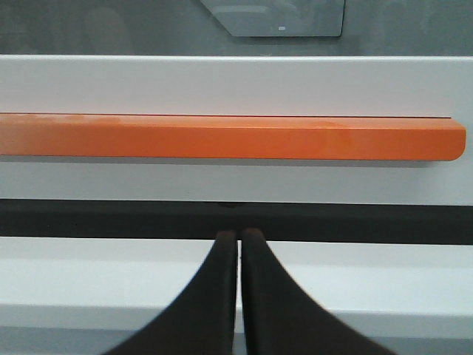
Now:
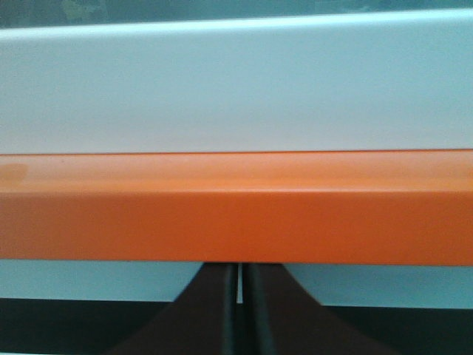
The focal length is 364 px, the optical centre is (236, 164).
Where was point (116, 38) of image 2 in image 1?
[167, 62]
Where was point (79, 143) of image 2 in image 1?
[143, 109]
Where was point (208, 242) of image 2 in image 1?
[204, 146]
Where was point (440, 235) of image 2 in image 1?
[296, 143]
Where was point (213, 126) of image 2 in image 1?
[206, 102]
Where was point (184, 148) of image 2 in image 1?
[193, 112]
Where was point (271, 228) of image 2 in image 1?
[230, 140]
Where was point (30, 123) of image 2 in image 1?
[121, 98]
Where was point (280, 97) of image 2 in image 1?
[236, 90]
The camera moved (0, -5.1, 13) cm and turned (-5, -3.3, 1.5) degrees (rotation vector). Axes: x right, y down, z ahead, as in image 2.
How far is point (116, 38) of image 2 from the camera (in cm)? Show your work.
Match in image 1: (167, 62)
Lens distortion: small
With the camera's turn undone = (167, 62) rotated by (5, 3.3, -1.5) degrees = (184, 30)
Shift in x = 184 - 116 = 68 px
Pixels from centre = 184 - 236 = -52 px
Depth = (focal length * move right - pixels from centre * move ahead) / shift = (364 * 0 - (-52) * 13) / 68 = (0 - (-676)) / 68 = 676 / 68 = 9.9 cm
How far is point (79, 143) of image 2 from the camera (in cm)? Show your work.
Match in image 1: (143, 109)
Lens distortion: small
With the camera's turn undone = (143, 109) rotated by (5, 3.3, -1.5) degrees = (162, 79)
Shift in x = 162 - 79 = 83 px
Pixels from centre = 162 - 236 = -74 px
Depth = (focal length * move right - pixels from centre * move ahead) / shift = (364 * 0 - (-74) * 13) / 83 = (0 - (-962)) / 83 = 962 / 83 = 11.6 cm
